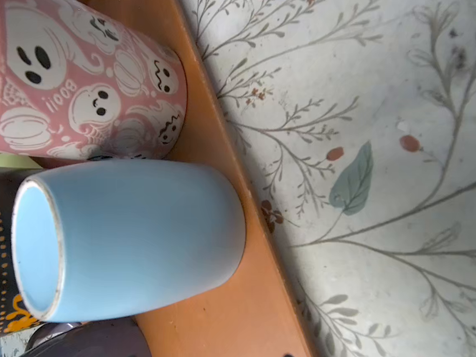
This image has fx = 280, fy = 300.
Operator: If paint floods the photo upward from the bottom, does the light blue mug at [128, 232] stay clear of it longer than the pink mug at [61, 85]?
a. yes
b. no
Robot: b
Operator: If this photo were cropped to just its right half, would most of the pink mug at [61, 85] survive the crop?
a. no
b. yes
Robot: a
Operator: If you stood in front of the camera, facing it, which way, right or left, would you turn your head to look straight at the light blue mug at [128, 232]?
a. left
b. right
Robot: b
